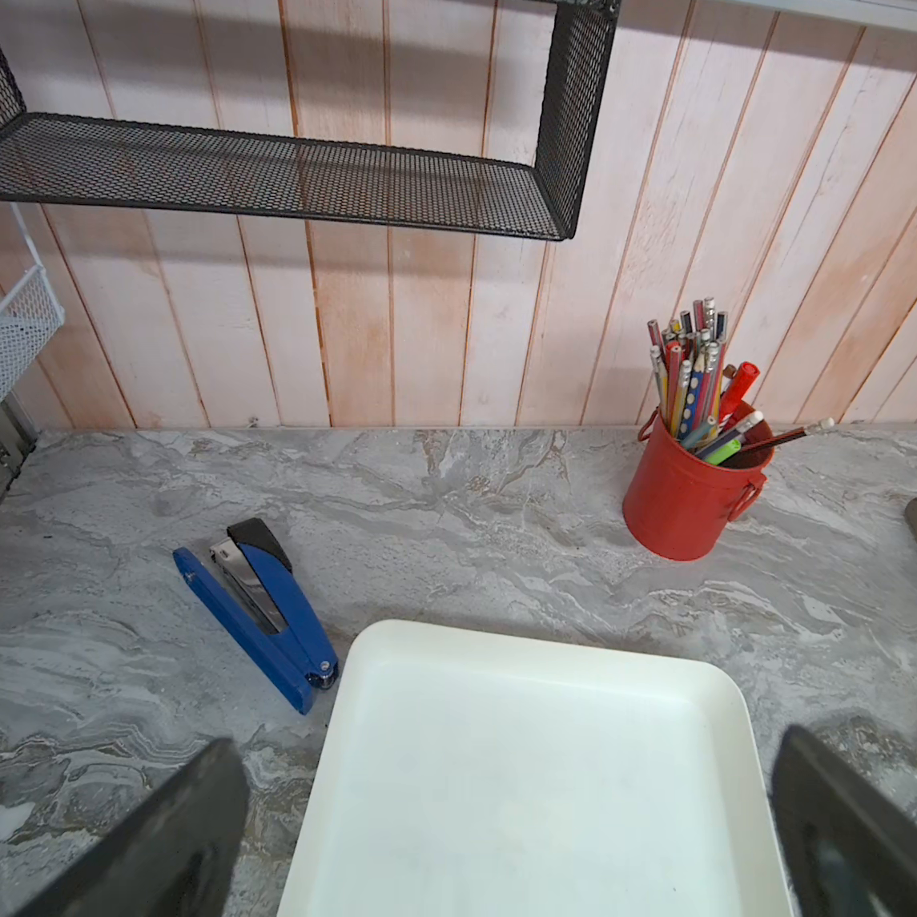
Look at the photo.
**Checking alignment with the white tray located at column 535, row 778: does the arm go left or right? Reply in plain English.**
Relative to my fingers, the white tray located at column 535, row 778 is on my right.

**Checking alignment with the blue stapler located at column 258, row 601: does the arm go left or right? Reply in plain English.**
Relative to my fingers, the blue stapler located at column 258, row 601 is on my left.

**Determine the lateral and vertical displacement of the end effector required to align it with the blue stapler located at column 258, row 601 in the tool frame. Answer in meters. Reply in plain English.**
In the gripper's frame, pointing the fingers straight at the blue stapler located at column 258, row 601 calls for a shift of 0.179 m left and 0.177 m down.

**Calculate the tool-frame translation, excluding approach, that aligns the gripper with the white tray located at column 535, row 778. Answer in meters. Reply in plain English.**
Aligning the claw with the white tray located at column 535, row 778 in the end effector's frame takes 0.017 m right and 0.244 m down.

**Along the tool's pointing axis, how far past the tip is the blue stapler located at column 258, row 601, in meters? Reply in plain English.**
In the gripper's forward direction, the gap from the tips to the blue stapler located at column 258, row 601 measures 0.235 m.

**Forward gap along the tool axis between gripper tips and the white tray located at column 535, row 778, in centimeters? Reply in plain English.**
Along the tool axis, the white tray located at column 535, row 778 sits beyond the tool tip by 15.6 cm.

